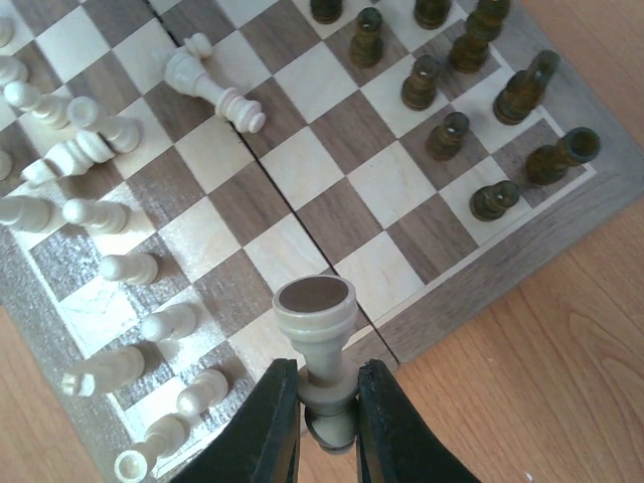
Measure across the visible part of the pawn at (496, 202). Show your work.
Real size ≈ 1.3 cm
Edges: (484, 187), (505, 212)
Size in the image = sqrt((505 - 484)^2 + (212 - 187)^2) = 33 px
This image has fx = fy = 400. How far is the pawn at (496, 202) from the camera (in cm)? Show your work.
Depth = focal length * real size / size in the image = 400 * 1.3 / 33 = 15.8 cm
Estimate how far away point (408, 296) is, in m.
0.17
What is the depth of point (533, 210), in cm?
17.5
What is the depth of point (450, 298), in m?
0.17
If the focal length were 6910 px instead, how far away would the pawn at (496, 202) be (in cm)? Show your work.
Depth = focal length * real size / size in the image = 6910 * 1.3 / 33 = 272.2 cm
